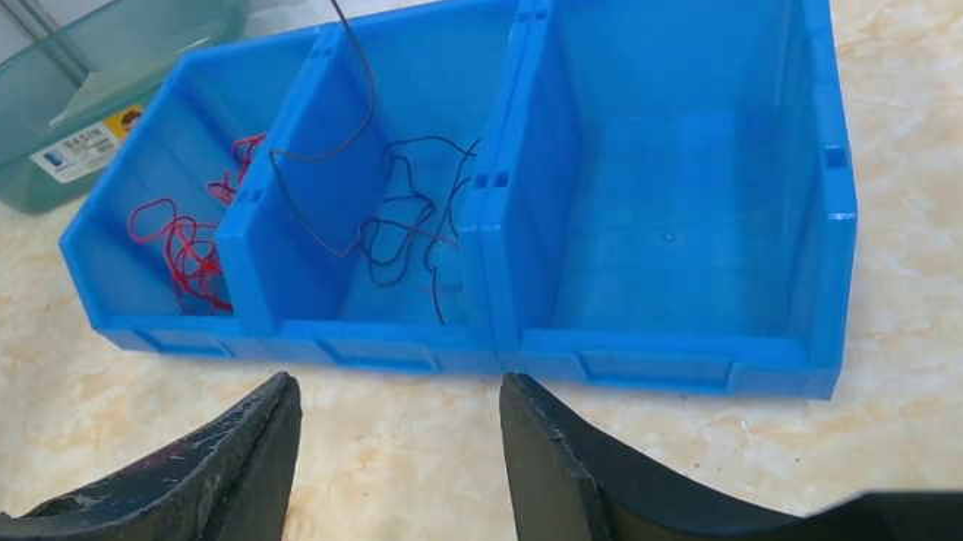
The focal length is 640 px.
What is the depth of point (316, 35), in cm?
46.5
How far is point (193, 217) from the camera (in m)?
0.523
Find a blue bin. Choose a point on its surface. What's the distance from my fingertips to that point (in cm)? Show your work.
Where the fingertips would meet: at (402, 384), depth ~ 14.9 cm
Blue bin: at (671, 220), depth ~ 39.7 cm
Ahead = object depth - fingertip depth = 39.7 - 14.9 = 24.8 cm
Right of the fingertips ~ 16.2 cm
Down from the fingertips ~ -6.9 cm
Straight-line distance = sqrt(ahead**2 + right**2 + down**2) = sqrt(24.8**2 + 16.2**2 + (-6.9)**2) = 30.4 cm
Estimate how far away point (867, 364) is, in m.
0.310
